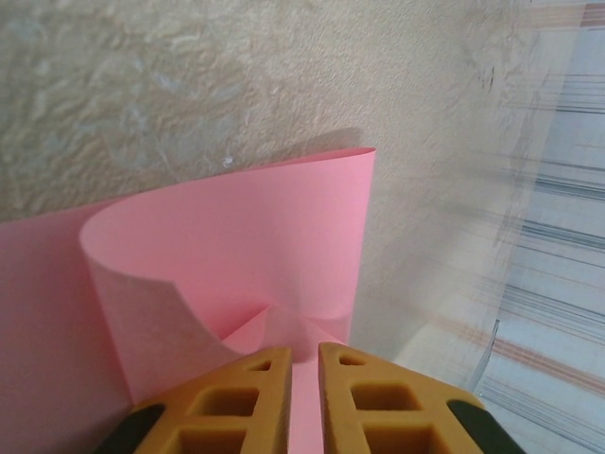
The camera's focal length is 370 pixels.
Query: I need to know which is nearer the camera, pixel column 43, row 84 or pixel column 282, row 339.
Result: Pixel column 43, row 84
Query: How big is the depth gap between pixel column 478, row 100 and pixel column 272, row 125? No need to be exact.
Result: 11 centimeters
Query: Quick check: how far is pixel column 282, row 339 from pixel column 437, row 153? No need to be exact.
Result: 11 centimeters
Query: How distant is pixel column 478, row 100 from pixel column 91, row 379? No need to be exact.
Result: 20 centimeters
